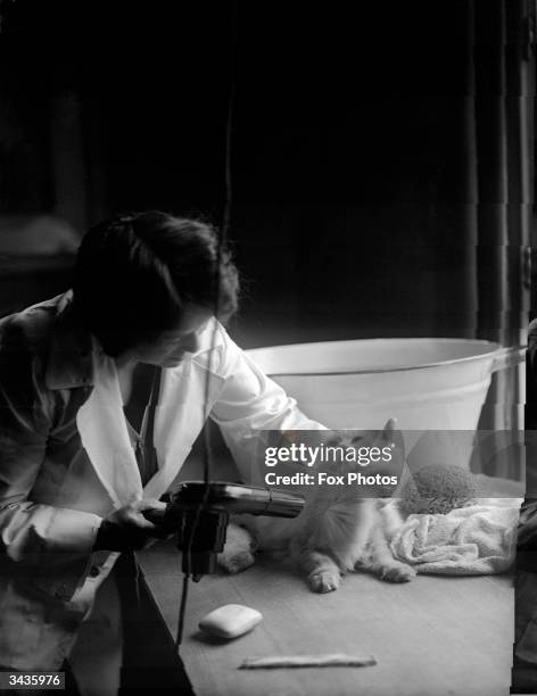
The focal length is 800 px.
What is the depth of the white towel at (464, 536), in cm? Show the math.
Edges: (391, 536), (517, 536)
Actual size ≈ 23.8 cm
Apparent size = 517 - 391 = 126 px
Depth = focal length × actual size / apparent size = 800 × 23.8 / 126 = 151.1 cm
